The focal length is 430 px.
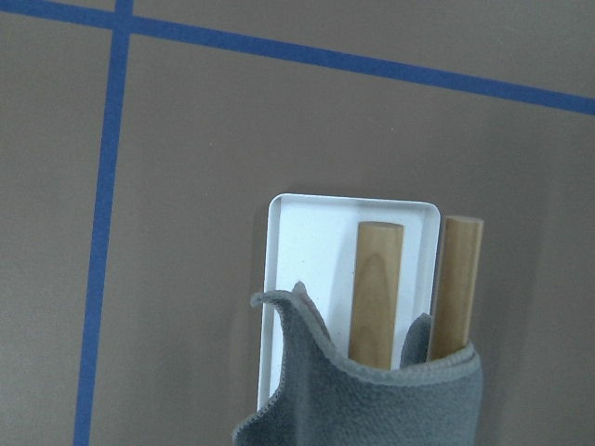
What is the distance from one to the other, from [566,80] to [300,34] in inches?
6.65

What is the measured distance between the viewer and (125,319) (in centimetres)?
27.0

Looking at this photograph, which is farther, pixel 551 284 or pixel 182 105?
pixel 551 284

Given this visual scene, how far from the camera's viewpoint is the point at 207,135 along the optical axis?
0.851 ft

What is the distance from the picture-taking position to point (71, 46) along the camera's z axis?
248 mm

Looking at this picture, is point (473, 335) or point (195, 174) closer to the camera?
point (195, 174)

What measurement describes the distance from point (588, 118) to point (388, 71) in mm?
133

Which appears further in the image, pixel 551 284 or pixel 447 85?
pixel 551 284

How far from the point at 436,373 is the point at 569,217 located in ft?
0.643

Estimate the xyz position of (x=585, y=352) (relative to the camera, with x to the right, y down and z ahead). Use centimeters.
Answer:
(19.8, 8.8, 29.6)

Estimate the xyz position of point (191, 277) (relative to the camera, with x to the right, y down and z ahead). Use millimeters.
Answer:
(-67, 33, 270)

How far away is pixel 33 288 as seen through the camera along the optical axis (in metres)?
0.264

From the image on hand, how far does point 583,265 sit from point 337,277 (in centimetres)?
16.7

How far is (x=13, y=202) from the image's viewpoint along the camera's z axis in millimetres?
256

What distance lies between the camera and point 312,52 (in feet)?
0.845

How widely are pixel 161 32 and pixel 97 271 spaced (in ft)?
0.487

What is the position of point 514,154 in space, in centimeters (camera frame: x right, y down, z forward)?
(13.8, -4.5, 27.4)

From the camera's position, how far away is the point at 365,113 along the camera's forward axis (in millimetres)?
264

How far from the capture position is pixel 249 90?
0.845 ft

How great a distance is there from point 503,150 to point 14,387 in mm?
344

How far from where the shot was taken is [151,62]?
252mm
